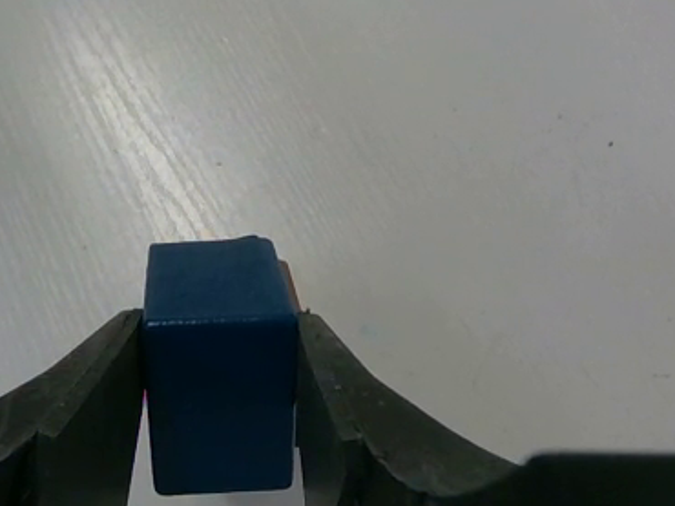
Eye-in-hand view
Question: By how much, and which way, is the dark blue block at pixel <219, 347> off to the side of the gripper? Use centimeters. Leave out the unit. Use signs: + is right.
Answer: +0.1

